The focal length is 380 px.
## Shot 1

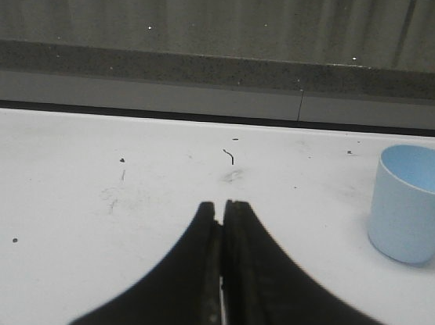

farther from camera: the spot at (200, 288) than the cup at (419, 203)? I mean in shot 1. no
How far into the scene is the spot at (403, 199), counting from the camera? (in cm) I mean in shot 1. around 30.6 cm
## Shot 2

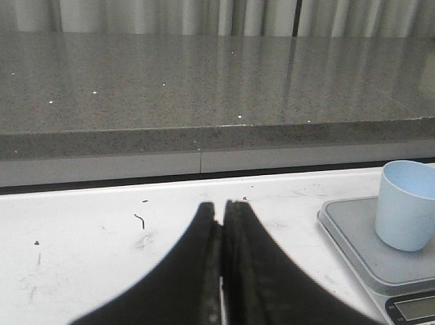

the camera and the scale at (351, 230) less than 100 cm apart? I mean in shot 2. yes
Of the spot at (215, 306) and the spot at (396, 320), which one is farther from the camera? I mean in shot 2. the spot at (396, 320)
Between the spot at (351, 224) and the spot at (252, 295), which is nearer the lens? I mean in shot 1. the spot at (252, 295)
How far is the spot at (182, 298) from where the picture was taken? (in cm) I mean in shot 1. around 7.0 cm
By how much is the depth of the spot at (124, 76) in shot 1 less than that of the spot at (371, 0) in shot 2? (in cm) 67.1 cm
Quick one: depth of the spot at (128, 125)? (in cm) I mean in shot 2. around 56.5 cm
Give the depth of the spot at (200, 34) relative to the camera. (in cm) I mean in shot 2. around 113.0 cm
